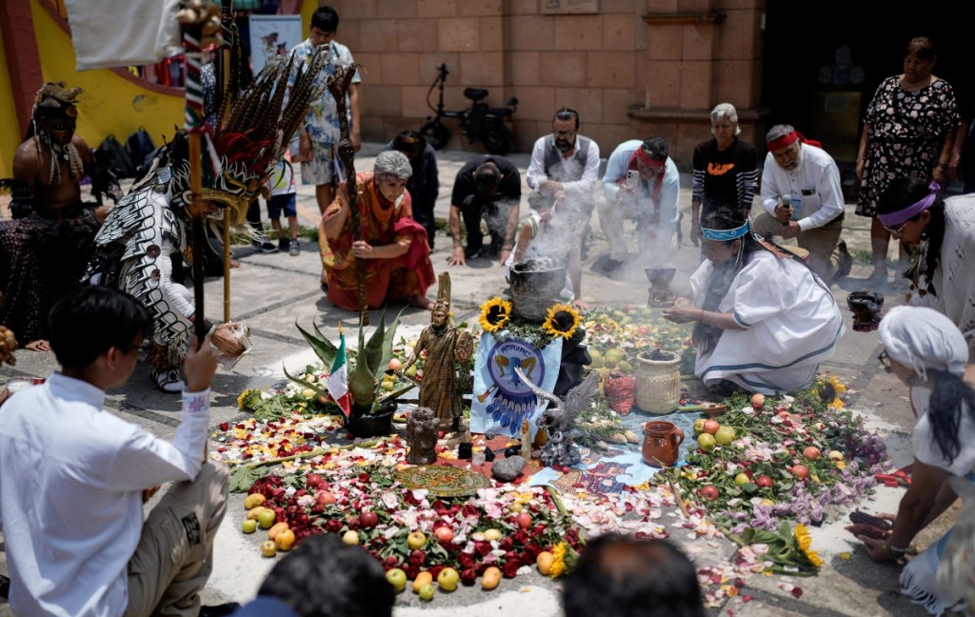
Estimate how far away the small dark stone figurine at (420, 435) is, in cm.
450.0
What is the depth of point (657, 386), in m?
5.020
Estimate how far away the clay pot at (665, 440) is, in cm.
442.6
